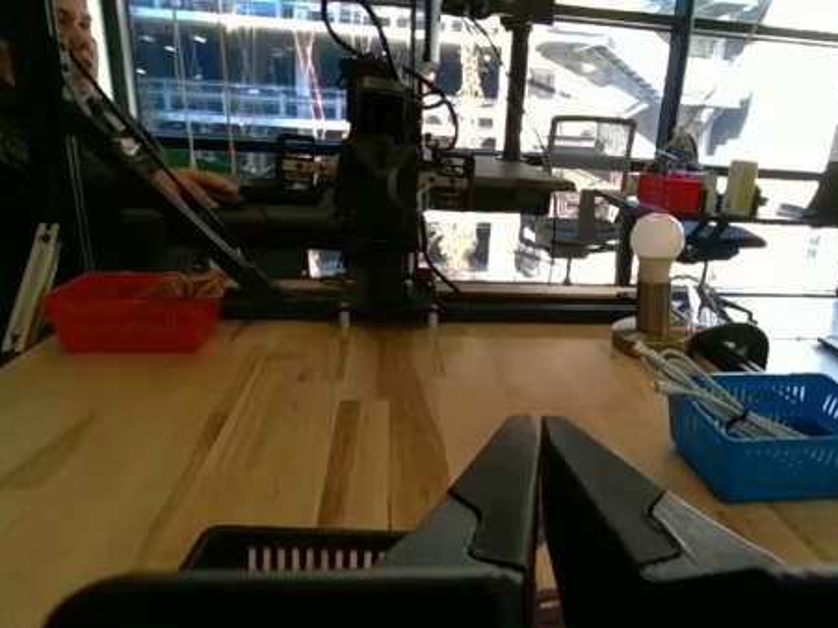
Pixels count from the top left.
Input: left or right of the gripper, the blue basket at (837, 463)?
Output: right
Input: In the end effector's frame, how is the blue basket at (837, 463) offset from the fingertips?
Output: 23.7 cm right, 17.9 cm down and 27.0 cm forward
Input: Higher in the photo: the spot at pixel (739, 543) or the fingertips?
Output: the fingertips
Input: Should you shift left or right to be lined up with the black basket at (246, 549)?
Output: left
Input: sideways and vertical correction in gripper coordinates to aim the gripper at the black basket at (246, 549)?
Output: 12.6 cm left and 14.0 cm down
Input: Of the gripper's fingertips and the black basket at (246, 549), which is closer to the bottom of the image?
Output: the black basket at (246, 549)
